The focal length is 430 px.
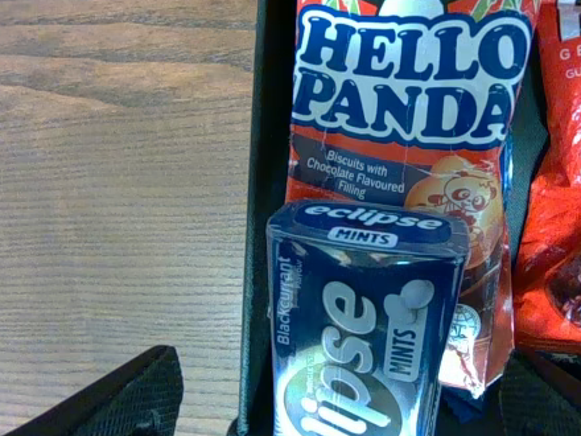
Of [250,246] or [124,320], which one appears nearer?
[250,246]

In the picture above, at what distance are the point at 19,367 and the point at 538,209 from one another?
0.892 ft

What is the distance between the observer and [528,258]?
0.162 m

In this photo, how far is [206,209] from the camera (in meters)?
0.205

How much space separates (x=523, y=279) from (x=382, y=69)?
0.113 m

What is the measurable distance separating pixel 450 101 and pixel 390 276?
0.130ft

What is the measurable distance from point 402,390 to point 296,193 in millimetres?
51

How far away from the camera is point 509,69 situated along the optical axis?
8.3 centimetres

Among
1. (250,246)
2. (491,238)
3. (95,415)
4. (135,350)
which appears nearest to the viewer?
(95,415)

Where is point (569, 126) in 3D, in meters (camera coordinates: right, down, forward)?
(0.095, -0.031, 0.135)

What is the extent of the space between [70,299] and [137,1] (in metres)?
0.148

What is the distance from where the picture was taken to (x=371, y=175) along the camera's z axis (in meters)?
0.099

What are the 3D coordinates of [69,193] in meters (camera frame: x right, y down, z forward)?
(-0.107, -0.012, 0.220)

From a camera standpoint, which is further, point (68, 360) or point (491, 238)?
point (68, 360)

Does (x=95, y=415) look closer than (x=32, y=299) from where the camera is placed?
Yes

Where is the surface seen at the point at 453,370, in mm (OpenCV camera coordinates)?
(41, 38, 103)

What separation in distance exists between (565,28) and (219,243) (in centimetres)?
16.1

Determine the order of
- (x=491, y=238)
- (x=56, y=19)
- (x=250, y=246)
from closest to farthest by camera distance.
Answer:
(x=491, y=238)
(x=250, y=246)
(x=56, y=19)

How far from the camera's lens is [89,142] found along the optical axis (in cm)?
21.3

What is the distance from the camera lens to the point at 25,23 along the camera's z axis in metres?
0.209

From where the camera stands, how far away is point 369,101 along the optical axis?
0.095 m

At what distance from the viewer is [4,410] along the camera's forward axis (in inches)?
10.01

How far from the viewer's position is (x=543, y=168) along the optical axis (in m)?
0.158
